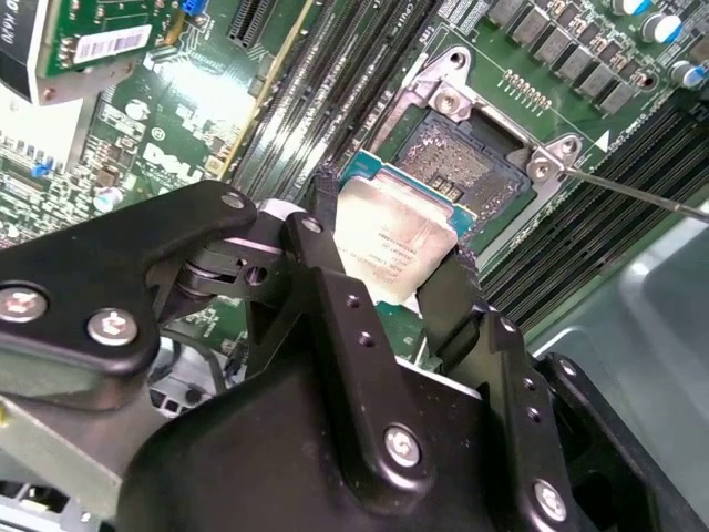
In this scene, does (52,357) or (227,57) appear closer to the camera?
(52,357)

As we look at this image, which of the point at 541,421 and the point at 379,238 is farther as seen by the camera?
the point at 379,238

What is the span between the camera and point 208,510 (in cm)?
4.9

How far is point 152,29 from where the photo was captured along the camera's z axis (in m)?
0.13

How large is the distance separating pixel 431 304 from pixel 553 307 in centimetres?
9.6

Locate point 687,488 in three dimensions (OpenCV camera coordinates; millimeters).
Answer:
(106, 71, 138)

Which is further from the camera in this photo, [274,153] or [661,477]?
[274,153]

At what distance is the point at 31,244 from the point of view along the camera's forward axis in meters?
0.07

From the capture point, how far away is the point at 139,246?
0.08 m

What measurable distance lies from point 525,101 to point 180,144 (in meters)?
0.14

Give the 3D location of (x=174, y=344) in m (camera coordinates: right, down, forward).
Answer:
(-0.102, 0.046, 0.250)

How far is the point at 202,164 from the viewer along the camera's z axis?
0.18m

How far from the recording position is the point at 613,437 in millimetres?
92

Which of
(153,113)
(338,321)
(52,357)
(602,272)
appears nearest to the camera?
(52,357)

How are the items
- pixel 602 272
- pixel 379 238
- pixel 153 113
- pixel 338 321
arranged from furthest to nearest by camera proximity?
pixel 602 272
pixel 153 113
pixel 379 238
pixel 338 321

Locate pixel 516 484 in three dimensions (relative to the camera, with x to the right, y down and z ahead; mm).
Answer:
(25, 34, 66)

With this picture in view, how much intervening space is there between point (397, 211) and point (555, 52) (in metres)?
0.08

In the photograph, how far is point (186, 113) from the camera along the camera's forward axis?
0.17 m

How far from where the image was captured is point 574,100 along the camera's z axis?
16.1 cm

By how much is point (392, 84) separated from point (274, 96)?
0.04 m

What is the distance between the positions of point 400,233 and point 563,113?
80 mm

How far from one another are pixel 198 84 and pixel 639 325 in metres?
0.20

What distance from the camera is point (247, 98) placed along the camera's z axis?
16.8 centimetres
